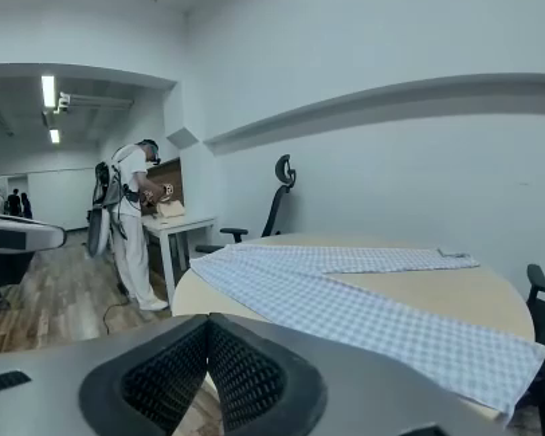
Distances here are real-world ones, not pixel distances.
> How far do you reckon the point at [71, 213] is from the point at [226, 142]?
Measured in 3D, the distance from the point at [71, 213] to the point at [226, 142] is 18.4 feet.
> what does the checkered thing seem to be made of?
soft woven fabric
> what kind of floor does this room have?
wood-look planks
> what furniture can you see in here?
a round table, a white table and office chairs
